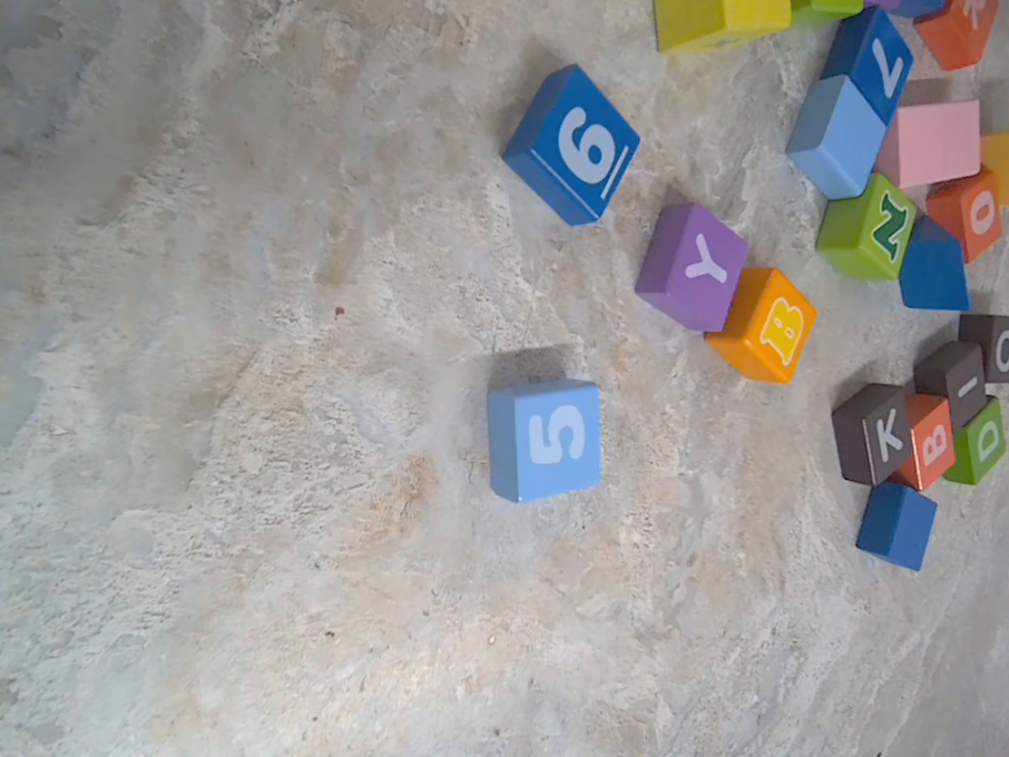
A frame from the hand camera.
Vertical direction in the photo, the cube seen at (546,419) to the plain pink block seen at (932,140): up.
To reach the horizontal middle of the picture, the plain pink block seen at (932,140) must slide left.
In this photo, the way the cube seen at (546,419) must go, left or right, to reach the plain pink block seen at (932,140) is right.
